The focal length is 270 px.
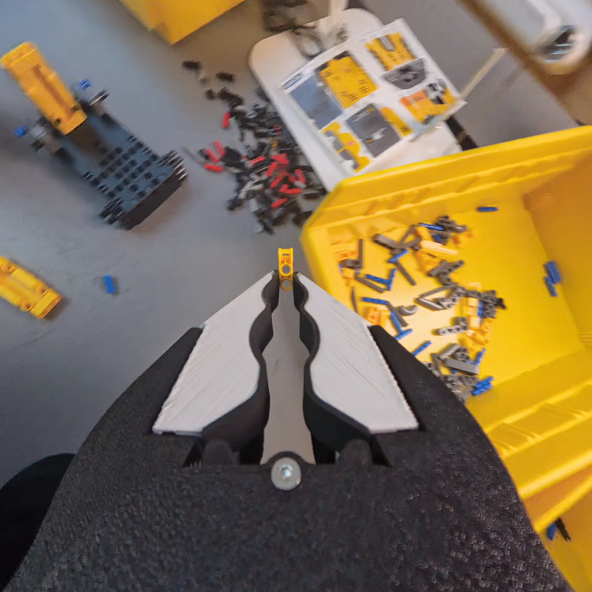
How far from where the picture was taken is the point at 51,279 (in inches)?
8.75

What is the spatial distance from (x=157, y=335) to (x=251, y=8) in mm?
365

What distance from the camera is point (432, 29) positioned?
342mm

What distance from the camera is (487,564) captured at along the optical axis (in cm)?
4.1

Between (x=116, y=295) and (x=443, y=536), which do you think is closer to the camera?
(x=443, y=536)

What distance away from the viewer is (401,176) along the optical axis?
184 millimetres

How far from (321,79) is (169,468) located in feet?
1.173

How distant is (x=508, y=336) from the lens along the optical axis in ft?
0.951

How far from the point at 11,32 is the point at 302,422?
0.453 metres

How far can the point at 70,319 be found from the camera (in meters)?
0.220

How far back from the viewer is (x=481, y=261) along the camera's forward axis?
298 millimetres

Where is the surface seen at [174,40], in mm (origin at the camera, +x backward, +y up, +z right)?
(-272, 257, -123)

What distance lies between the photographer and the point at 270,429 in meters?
0.235

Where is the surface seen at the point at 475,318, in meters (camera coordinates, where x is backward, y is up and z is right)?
(-0.273, -0.023, 0.180)

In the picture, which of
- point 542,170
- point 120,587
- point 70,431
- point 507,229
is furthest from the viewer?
point 507,229

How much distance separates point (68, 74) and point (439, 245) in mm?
397

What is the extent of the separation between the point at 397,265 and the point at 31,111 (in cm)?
37.2

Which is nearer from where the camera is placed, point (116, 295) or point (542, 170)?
point (116, 295)

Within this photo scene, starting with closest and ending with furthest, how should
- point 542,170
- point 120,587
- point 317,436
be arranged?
point 120,587
point 317,436
point 542,170

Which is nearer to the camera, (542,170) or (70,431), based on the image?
(70,431)

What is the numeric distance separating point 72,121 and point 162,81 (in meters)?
0.102

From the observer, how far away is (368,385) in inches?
2.93

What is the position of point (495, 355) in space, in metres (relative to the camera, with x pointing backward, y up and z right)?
(-0.283, -0.063, 0.208)
